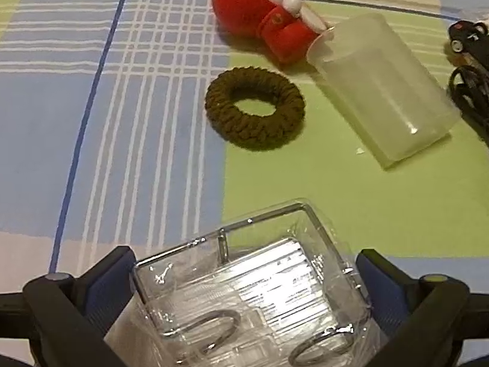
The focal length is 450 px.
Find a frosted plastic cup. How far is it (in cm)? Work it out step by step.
Position in the image: (371, 72)
Opposite edges: (333, 26), (427, 145)
Span in the image = sqrt((427 - 333)^2 + (145 - 26)^2) = 152 px
True span ≈ 8.2 cm
Distance from the camera = focal length * true span / span in the image = 450 * 8.2 / 152 = 24.3 cm
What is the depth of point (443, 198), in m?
0.213
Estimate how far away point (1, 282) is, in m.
0.174
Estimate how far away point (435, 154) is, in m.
0.227
